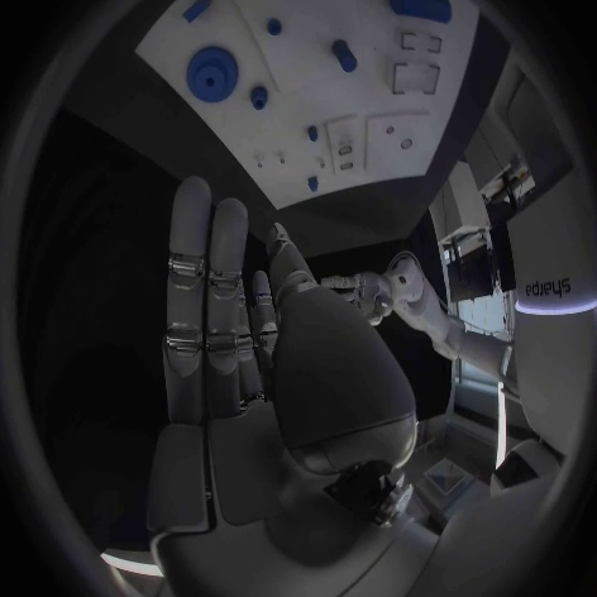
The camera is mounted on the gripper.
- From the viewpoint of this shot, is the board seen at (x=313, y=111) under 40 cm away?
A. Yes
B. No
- A
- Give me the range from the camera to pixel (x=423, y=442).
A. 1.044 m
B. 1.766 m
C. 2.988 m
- B
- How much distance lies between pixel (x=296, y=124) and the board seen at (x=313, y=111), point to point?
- 0.030 m.
